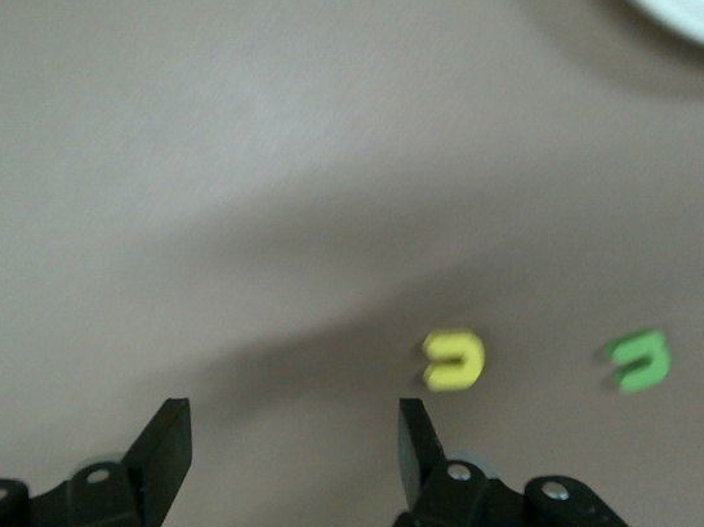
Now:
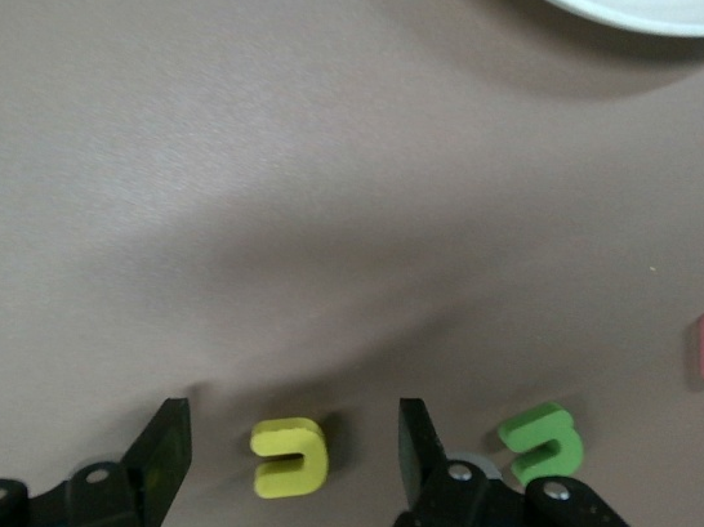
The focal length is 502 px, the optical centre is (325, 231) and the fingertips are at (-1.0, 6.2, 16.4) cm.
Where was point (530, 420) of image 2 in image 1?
[632, 339]
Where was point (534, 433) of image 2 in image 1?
[634, 349]
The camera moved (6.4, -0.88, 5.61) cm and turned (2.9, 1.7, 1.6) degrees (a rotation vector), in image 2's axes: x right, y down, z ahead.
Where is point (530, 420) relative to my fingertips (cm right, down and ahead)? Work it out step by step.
Same point in image 1: (632, 339)
Lens distortion: small
Without the rotation = (632, 339) rotated by (-2.9, -1.7, -1.6) degrees = (619, 355)
Shift in x = 619 − 530 = 89 px
Pixels from centre = 619 − 325 = 294 px
Depth = (focal length × move right − pixels from centre × move ahead) / shift = (502 × 6.4 − 294 × 5.61) / 89 = (3212.8 − 1649.34) / 89 = 1563.46 / 89 = 17.6 cm
Right of the camera = (x − centre x) × depth / focal length = (530 − 325) × 17.6 / 502 = 7.2 cm
Down from the camera = (y − centre y) × depth / focal length = (420 − 231) × 17.6 / 502 = 6.6 cm
From the fingertips = (right, down, depth) − fingertips = (7.2, 6.6, 17.6) − (-1.0, 6.2, 16.4) = (8.2, 0.4, 1.2) cm
Between the fingers? no
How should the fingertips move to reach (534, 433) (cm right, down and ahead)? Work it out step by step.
Same point in image 1: (634, 349)
Lens distortion: small
Without the rotation = (634, 349) rotated by (-2.9, -1.7, -1.6) degrees = (621, 365)
Shift in x = 621 − 534 = 87 px
Pixels from centre = 621 − 325 = 296 px
Depth = (focal length × move right − pixels from centre × move ahead) / shift = (502 × 6.4 − 296 × 5.61) / 87 = (3212.8 − 1660.56) / 87 = 1552.24 / 87 = 17.8 cm
Right of the camera ≈ 7.5 cm
Down from the camera ≈ 7.3 cm
From the fingertips = (right, down, depth) − fingertips = (7.5, 7.3, 17.8) − (-1.0, 6.2, 16.4) = (8.5, 1.1, 1.4) cm
Between the fingers? no
